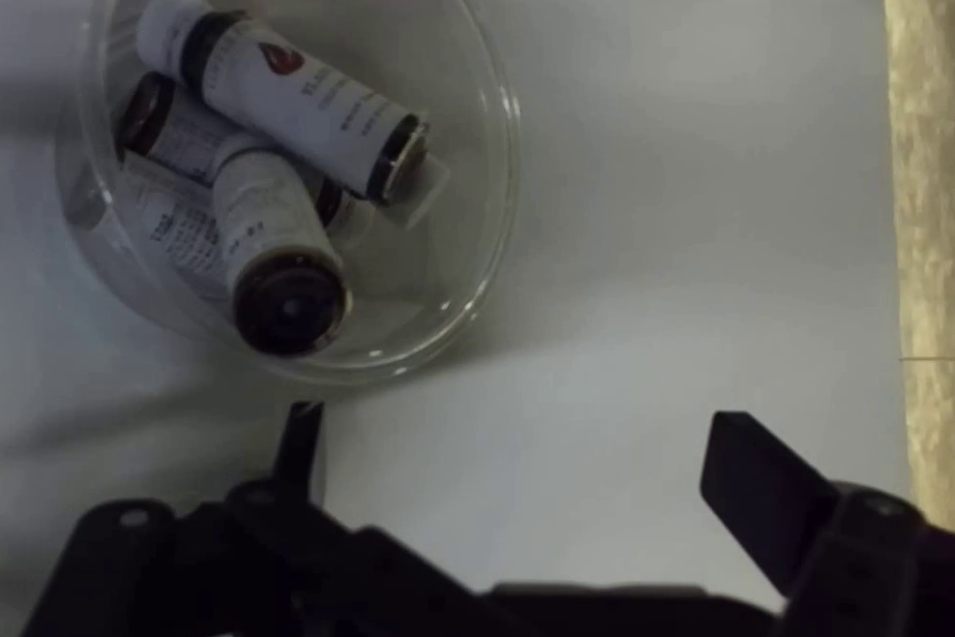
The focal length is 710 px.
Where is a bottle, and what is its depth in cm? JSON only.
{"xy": [269, 85], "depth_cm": 17.5}
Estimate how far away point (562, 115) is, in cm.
33.1
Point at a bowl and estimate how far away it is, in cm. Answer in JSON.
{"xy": [410, 45], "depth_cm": 26.7}
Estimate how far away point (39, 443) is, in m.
0.192
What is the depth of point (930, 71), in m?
2.677
